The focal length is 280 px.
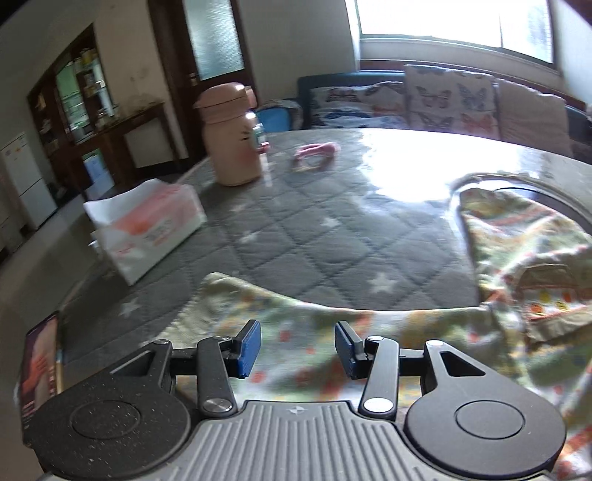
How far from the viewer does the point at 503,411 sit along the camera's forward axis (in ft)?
0.153

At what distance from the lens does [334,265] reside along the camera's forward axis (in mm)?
241

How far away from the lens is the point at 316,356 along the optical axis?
172 millimetres

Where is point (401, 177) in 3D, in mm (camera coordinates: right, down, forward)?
(141, -115, 349)

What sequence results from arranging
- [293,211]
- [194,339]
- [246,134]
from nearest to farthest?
[194,339]
[293,211]
[246,134]

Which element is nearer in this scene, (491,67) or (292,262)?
(292,262)

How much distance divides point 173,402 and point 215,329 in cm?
14.8

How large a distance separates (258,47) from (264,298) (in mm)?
2116

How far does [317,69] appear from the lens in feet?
5.262

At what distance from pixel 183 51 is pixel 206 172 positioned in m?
2.426

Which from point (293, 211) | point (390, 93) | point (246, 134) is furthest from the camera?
point (390, 93)

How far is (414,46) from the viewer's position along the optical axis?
5.447 feet

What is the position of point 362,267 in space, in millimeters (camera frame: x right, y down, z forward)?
(55, 6, 234)

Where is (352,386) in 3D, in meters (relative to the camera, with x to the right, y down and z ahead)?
(0.033, 0.078, 0.156)

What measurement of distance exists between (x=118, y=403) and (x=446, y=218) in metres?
0.312

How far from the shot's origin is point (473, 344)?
0.150m

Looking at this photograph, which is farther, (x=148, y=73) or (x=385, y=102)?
(x=148, y=73)

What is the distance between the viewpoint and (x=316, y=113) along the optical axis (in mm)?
1557

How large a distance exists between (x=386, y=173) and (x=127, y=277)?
1.166ft

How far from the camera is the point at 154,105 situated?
1975 millimetres

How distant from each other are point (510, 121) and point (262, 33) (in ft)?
5.928

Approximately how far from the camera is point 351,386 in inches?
6.15
